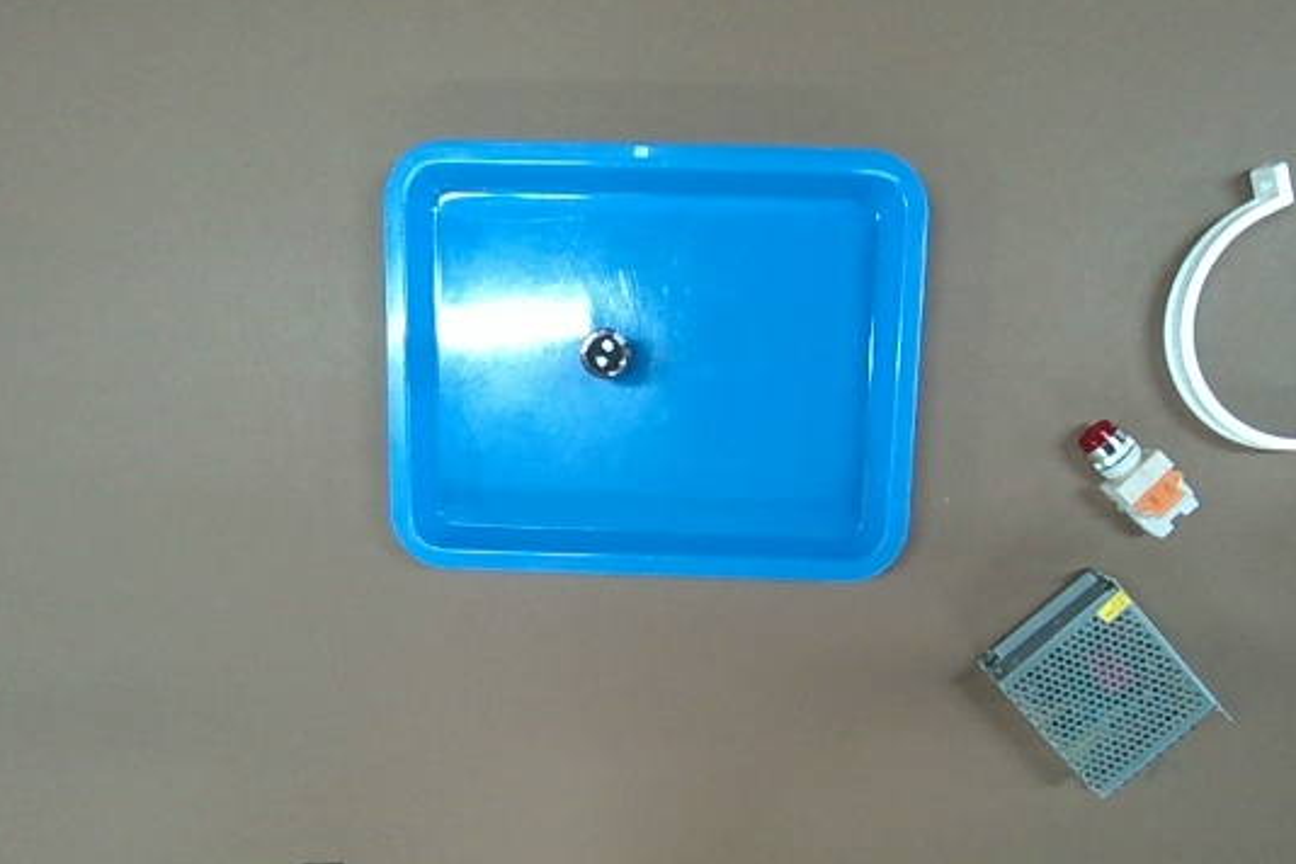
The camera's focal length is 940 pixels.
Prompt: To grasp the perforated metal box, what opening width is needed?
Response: I'd say 120 mm.

